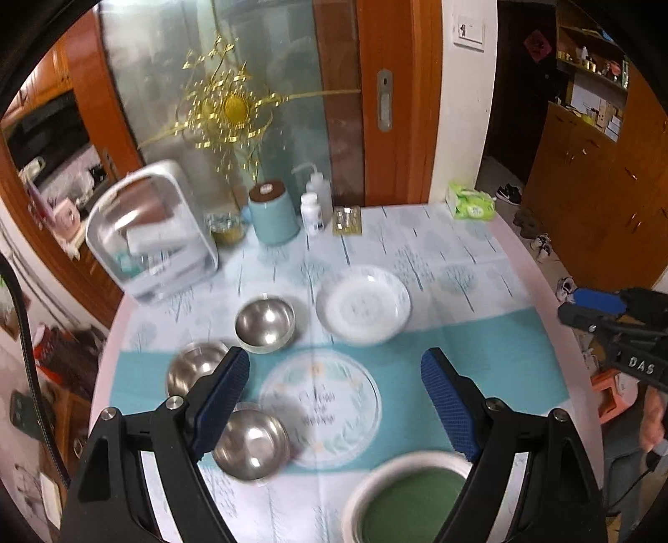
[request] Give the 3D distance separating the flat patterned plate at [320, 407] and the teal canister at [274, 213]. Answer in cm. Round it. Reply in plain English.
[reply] The flat patterned plate at [320, 407] and the teal canister at [274, 213] sit about 42 cm from each other.
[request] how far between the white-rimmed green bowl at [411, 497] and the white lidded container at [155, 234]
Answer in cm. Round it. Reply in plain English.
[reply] The distance separating the white-rimmed green bowl at [411, 497] and the white lidded container at [155, 234] is roughly 69 cm.
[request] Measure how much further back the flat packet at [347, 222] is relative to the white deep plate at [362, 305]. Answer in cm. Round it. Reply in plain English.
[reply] With the white deep plate at [362, 305] set to zero depth, the flat packet at [347, 222] sits at 16 cm.
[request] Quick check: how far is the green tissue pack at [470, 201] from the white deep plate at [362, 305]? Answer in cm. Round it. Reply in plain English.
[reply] The segment joining the green tissue pack at [470, 201] and the white deep plate at [362, 305] has a length of 44 cm.
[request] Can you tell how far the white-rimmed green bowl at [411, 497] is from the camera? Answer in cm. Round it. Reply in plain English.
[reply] From where the picture was taken, the white-rimmed green bowl at [411, 497] is about 27 cm away.
